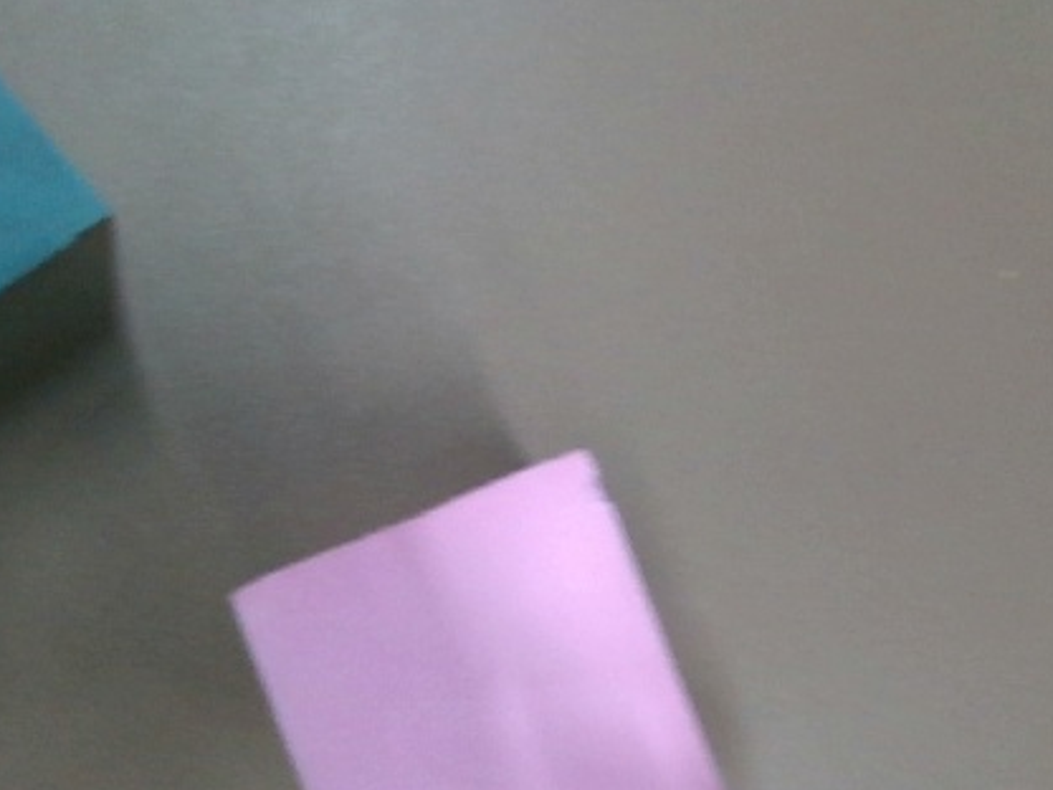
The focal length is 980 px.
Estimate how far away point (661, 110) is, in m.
0.239
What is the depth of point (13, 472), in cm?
19.6
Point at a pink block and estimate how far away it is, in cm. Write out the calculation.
Position in the image: (489, 725)
Edges: (301, 784), (664, 643)
Apparent size = √((664 - 301)² + (784 - 643)²) = 389 px
Real size ≈ 5.9 cm
Distance = focal length × real size / apparent size = 980 × 5.9 / 389 = 14.9 cm
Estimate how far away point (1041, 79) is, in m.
0.265
